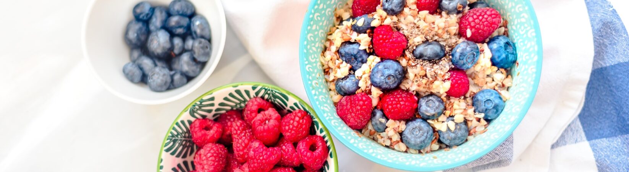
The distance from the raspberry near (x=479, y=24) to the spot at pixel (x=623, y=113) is 140 millimetres.
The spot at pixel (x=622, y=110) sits 359 millimetres from the camera.
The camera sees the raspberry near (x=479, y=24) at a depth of 289 millimetres.
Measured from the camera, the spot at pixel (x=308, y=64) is 309 millimetres away.
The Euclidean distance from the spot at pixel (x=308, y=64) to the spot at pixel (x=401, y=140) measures 65 millimetres.
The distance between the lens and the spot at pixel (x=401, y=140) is 311 millimetres.
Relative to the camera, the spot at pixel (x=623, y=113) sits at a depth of 358 millimetres.
